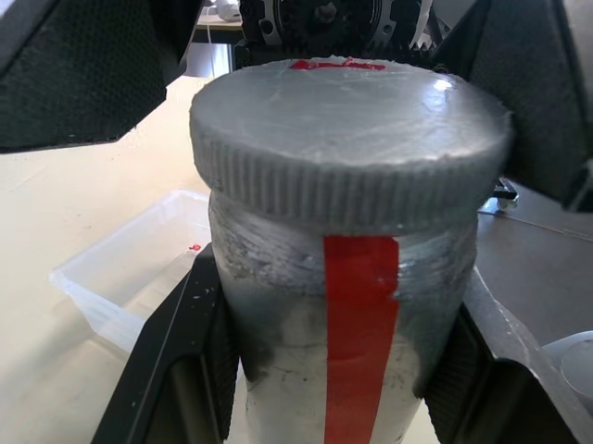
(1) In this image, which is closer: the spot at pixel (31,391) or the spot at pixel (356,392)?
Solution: The spot at pixel (356,392)
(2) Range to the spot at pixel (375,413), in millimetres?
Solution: 69 millimetres
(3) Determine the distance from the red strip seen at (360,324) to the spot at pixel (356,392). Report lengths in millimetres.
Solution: 17 millimetres
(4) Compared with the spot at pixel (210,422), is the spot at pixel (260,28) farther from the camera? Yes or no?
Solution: Yes
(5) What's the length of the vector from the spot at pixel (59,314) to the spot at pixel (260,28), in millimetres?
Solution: 212 millimetres
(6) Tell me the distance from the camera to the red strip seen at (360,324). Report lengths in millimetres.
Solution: 56 millimetres
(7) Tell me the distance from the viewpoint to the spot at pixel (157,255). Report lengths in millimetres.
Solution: 261 millimetres
